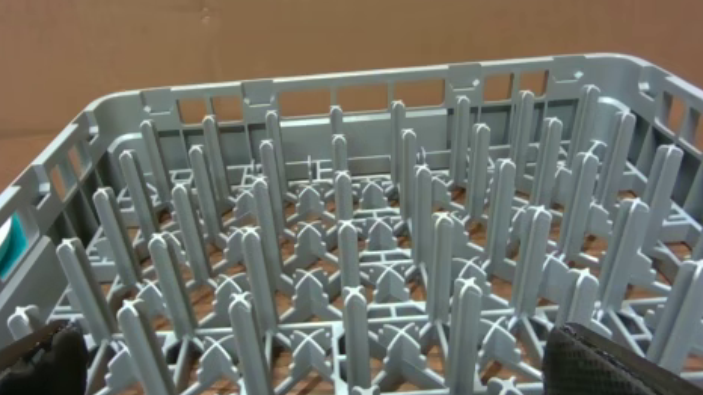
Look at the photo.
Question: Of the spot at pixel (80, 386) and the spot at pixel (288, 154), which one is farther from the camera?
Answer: The spot at pixel (288, 154).

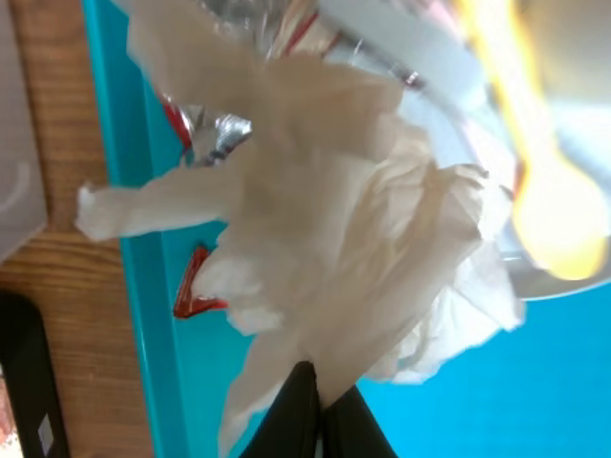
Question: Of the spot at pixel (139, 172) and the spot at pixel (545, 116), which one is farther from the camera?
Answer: The spot at pixel (139, 172).

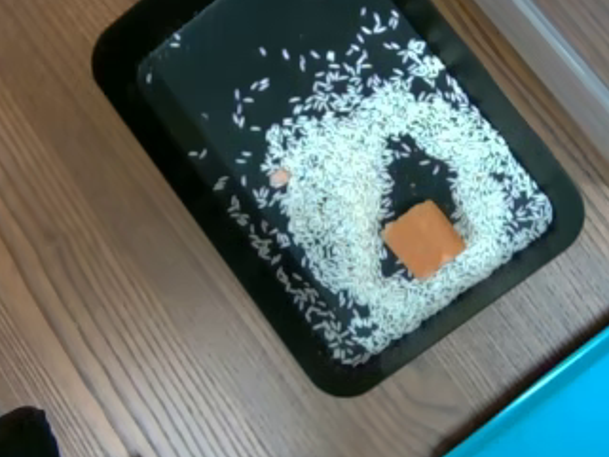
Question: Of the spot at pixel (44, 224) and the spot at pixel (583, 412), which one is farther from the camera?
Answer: The spot at pixel (44, 224).

